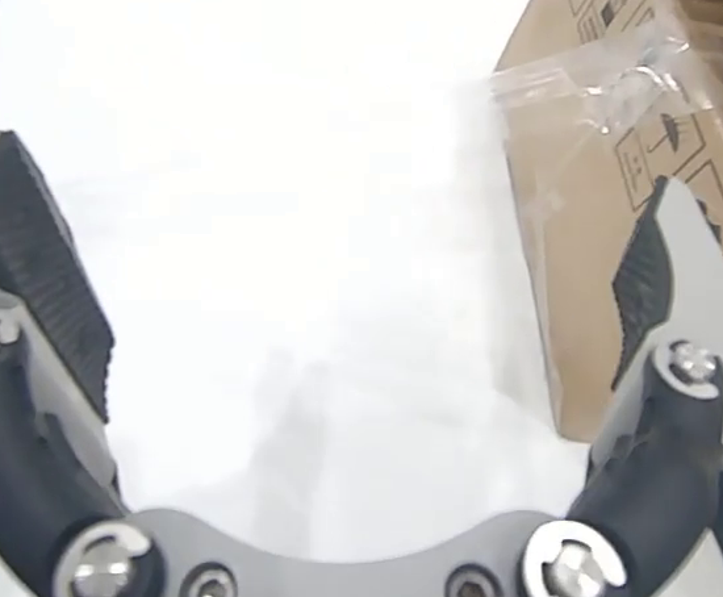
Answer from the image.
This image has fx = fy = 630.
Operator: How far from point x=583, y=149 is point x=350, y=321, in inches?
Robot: roughly 5.7 inches
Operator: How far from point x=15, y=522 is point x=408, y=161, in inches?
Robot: roughly 13.1 inches
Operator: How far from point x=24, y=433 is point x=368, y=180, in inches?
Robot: roughly 12.1 inches
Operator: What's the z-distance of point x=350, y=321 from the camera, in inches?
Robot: Close to 13.1 inches.
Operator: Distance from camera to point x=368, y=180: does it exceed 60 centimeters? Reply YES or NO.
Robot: NO
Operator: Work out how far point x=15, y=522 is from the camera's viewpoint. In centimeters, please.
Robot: Maybe 6.9 centimeters.
